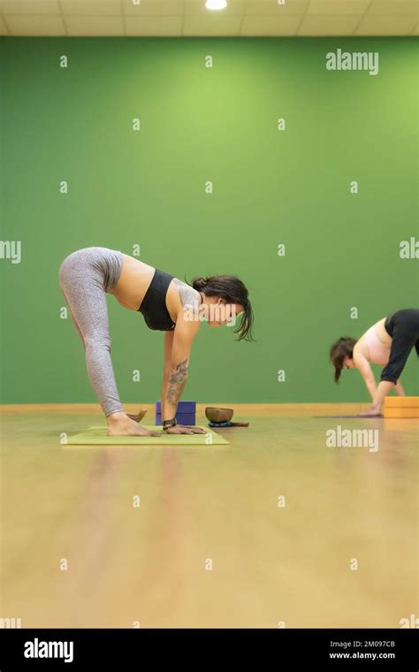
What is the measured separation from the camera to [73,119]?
19.5 ft

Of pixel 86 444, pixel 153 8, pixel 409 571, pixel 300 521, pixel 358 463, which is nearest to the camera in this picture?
pixel 409 571

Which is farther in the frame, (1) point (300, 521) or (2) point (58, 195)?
(2) point (58, 195)

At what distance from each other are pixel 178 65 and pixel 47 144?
49.1 inches

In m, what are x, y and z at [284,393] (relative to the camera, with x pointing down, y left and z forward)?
(0.46, -0.59, 5.80)

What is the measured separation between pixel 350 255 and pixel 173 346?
337cm

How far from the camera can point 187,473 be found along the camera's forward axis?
185 cm

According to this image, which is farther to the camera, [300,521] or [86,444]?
[86,444]

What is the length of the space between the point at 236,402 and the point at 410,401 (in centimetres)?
160

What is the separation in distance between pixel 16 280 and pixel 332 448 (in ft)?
12.8

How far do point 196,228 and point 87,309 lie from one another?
3225 millimetres

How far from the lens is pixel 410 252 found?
5.99 metres

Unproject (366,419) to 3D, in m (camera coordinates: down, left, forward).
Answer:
(0.50, -0.93, 4.33)

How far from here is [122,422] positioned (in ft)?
9.09

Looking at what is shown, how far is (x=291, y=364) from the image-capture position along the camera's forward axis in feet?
19.1

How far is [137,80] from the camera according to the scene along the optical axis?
19.5 ft

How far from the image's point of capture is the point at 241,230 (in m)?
5.92

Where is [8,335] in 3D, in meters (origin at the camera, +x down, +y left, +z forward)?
(0.00, 1.60, 5.79)

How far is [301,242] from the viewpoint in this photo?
593 centimetres

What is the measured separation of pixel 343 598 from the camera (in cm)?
81

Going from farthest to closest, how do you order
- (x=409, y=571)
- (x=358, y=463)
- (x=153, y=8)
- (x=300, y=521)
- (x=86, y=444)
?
1. (x=153, y=8)
2. (x=86, y=444)
3. (x=358, y=463)
4. (x=300, y=521)
5. (x=409, y=571)

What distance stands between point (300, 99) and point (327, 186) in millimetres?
752

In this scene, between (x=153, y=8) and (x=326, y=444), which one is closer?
(x=326, y=444)
